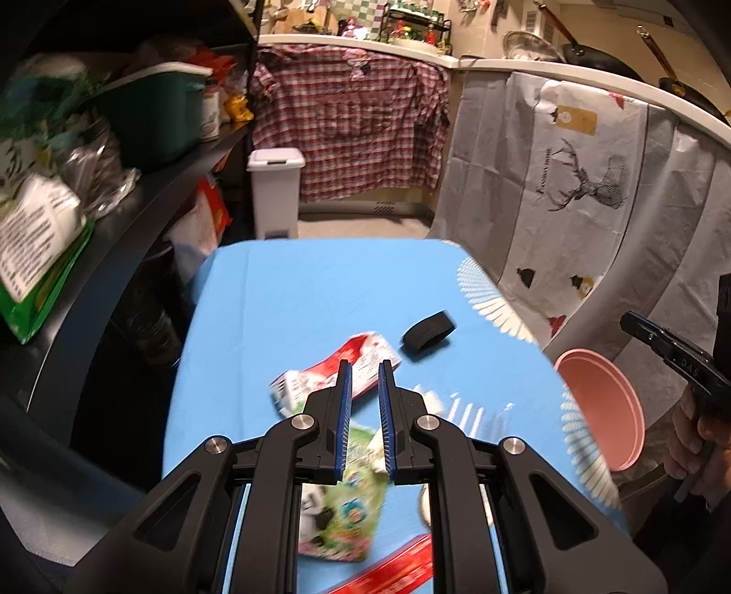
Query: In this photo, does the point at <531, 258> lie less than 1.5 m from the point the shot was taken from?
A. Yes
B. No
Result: A. Yes
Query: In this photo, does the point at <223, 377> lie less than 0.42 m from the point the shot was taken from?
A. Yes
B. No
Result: A. Yes
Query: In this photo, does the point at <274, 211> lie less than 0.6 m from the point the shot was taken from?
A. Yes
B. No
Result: B. No
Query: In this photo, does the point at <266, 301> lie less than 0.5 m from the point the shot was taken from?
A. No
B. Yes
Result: B. Yes
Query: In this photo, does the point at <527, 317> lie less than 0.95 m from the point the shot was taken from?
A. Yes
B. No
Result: A. Yes
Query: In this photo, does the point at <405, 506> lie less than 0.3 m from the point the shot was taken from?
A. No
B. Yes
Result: B. Yes
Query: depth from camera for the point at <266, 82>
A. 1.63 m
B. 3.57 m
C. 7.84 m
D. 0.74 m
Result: D. 0.74 m
